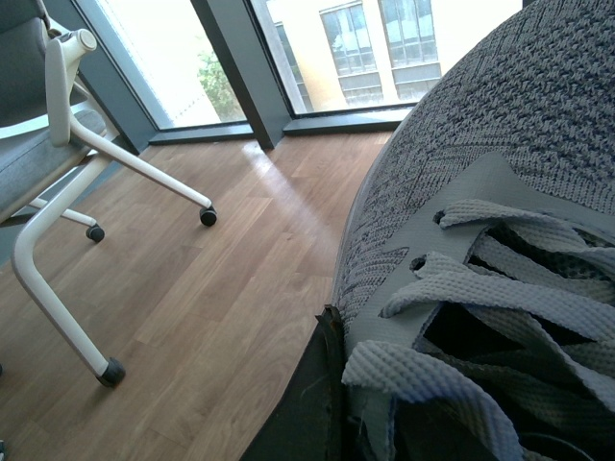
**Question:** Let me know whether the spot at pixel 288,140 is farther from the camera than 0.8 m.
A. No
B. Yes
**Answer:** B

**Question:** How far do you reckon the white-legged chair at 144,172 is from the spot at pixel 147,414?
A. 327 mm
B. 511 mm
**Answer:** B

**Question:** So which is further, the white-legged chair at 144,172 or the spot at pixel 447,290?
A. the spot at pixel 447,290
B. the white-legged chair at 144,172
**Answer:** B

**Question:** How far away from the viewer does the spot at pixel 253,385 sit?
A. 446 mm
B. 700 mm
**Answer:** B

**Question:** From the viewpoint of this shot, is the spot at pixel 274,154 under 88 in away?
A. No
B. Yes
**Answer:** B

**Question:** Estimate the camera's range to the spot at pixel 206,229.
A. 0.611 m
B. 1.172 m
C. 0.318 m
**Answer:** B

